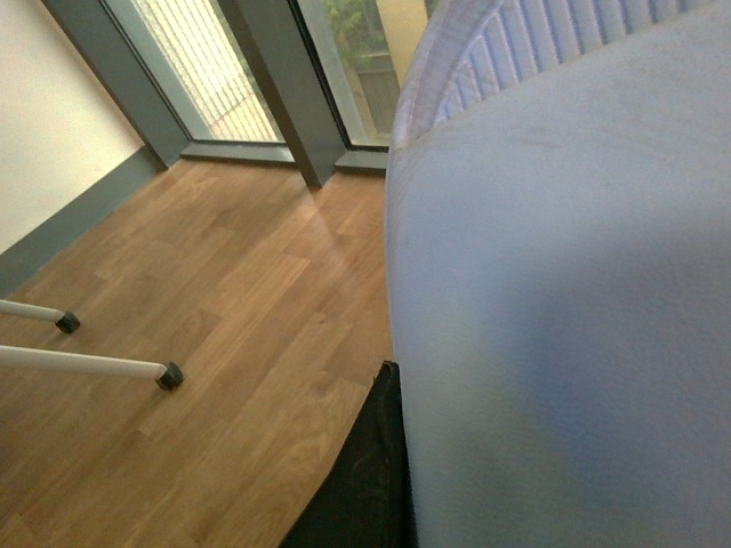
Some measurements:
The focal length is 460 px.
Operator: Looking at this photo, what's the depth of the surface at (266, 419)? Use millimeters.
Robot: Depth: 799 millimeters.
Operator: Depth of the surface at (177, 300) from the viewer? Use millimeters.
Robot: Depth: 1147 millimeters.
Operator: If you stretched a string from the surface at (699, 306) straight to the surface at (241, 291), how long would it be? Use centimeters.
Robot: That's roughly 107.6 centimeters.
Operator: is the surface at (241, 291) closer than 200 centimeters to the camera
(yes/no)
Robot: yes
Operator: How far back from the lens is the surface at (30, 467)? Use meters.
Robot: I'd estimate 0.902 meters.
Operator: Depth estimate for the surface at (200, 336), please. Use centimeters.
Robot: It's 102.4 centimeters away.
